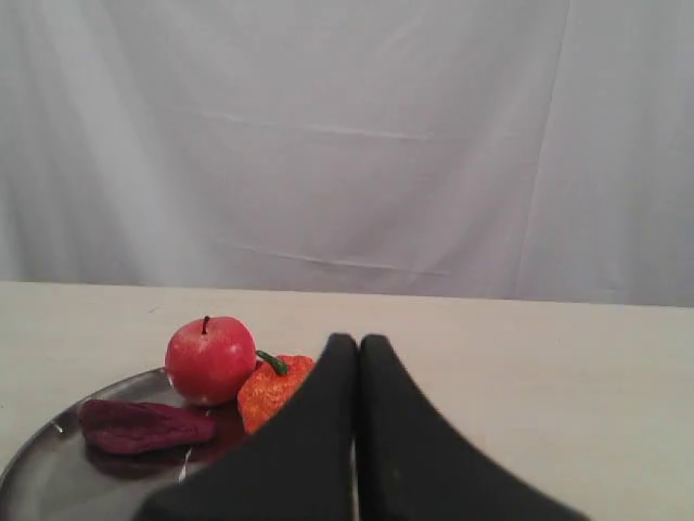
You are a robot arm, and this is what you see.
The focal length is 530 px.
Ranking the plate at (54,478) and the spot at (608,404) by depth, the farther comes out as the spot at (608,404).
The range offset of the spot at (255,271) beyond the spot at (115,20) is 0.18 metres.
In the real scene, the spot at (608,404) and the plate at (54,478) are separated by 0.47 metres, point to point.
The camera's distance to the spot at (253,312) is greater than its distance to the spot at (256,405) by 0.26 metres.
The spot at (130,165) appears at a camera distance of 1.03 metres.
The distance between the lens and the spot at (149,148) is 1.03 metres.
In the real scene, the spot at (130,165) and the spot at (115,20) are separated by 0.26 metres, point to point.
